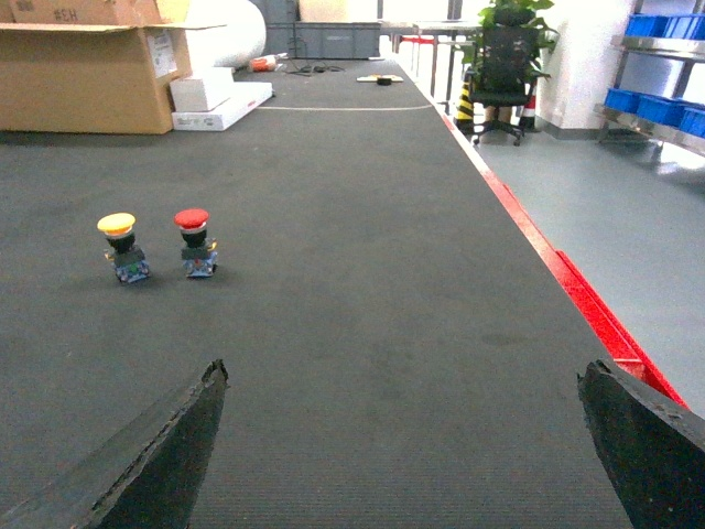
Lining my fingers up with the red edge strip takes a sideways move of 25.3 cm to the right.
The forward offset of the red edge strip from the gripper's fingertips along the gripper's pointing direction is 26.1 cm.
